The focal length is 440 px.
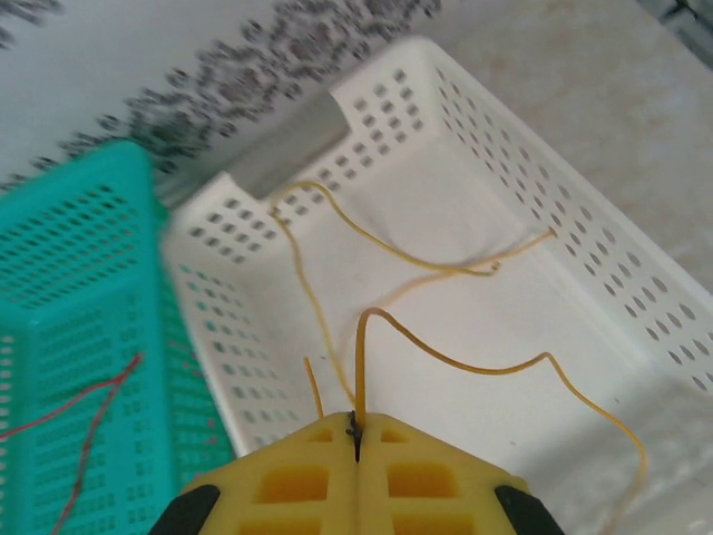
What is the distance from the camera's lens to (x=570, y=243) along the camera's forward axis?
244 millimetres

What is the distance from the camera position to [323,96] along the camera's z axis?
265mm

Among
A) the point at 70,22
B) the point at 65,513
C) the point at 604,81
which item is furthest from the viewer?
the point at 65,513

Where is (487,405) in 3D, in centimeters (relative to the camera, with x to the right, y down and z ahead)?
(7.7, 7.8, 25.6)

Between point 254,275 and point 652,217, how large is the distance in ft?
0.878

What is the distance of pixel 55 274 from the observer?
0.360 meters

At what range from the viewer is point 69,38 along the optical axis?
252mm

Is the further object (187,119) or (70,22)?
(187,119)

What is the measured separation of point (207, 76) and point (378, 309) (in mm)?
199

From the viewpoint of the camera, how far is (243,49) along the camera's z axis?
0.968 feet

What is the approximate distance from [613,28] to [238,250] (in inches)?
12.28

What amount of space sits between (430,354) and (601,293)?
10.4 cm

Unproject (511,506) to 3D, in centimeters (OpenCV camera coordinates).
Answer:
(2.1, 3.2, 5.9)

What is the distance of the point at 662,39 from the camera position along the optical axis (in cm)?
29.7

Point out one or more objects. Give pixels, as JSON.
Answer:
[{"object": "thin yellow-tan cable", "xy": [360, 357]}]

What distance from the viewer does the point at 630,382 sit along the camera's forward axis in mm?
238

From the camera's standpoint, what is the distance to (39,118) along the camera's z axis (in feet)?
0.935

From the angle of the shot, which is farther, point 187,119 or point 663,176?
point 187,119
